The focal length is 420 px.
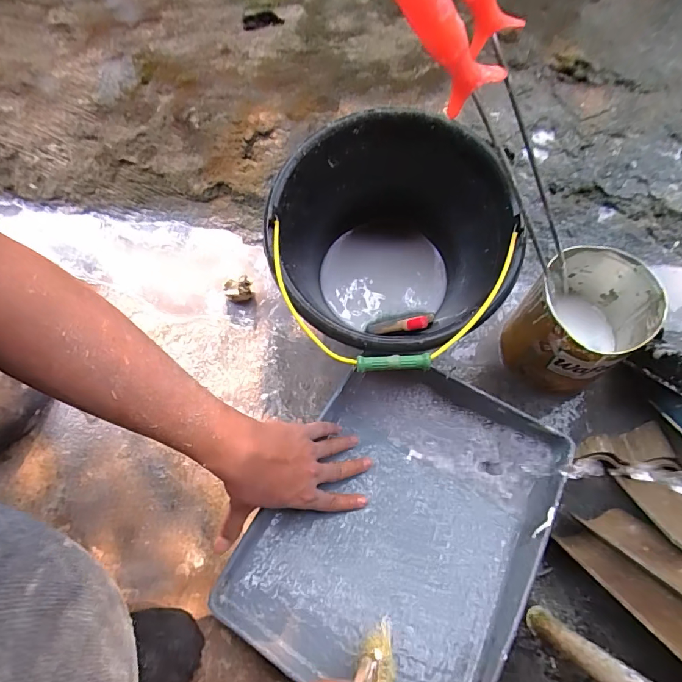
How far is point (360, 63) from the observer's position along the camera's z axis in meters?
0.790

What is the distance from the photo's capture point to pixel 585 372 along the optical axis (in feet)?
1.730

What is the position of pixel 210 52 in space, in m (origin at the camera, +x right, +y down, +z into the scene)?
(-0.249, -0.549, 0.791)

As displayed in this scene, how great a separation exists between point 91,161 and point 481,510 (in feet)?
2.797

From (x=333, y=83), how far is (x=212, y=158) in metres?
0.261

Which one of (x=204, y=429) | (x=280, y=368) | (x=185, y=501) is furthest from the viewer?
(x=280, y=368)

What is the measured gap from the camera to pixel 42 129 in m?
0.761

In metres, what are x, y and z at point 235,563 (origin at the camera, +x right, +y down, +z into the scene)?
(-0.116, 0.246, 0.459)

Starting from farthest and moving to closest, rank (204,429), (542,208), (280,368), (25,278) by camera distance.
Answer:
(542,208)
(280,368)
(204,429)
(25,278)

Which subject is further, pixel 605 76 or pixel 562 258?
pixel 605 76

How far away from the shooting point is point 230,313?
67.0 centimetres

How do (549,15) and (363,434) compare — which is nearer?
(363,434)

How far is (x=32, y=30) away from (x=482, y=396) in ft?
3.675

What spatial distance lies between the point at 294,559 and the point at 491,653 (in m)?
0.218

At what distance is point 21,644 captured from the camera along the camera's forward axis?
0.101m

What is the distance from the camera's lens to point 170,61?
0.788m

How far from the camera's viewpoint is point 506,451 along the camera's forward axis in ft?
1.782

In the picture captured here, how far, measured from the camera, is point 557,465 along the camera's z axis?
0.518 metres

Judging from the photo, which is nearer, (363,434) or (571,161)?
(363,434)

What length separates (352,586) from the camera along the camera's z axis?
0.458 meters

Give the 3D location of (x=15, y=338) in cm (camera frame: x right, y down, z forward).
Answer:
(-22.1, -0.1, 28.2)

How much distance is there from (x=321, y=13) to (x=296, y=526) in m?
0.930

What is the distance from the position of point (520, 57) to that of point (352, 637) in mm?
982
